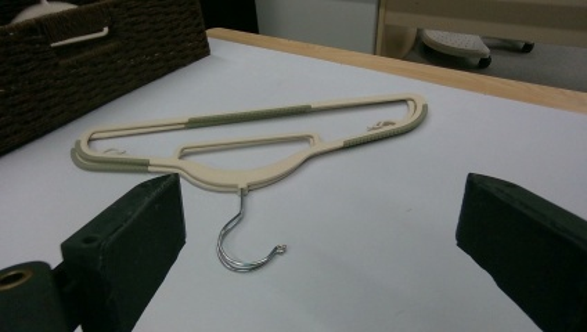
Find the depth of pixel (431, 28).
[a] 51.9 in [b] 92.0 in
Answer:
a
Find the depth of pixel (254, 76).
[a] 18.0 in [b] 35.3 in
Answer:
a
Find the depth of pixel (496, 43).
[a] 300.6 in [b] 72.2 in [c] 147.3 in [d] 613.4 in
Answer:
b
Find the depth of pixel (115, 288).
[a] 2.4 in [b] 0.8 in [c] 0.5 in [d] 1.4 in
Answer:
a
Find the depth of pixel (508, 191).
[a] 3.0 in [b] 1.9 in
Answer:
a
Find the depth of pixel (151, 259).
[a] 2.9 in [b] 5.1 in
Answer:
a
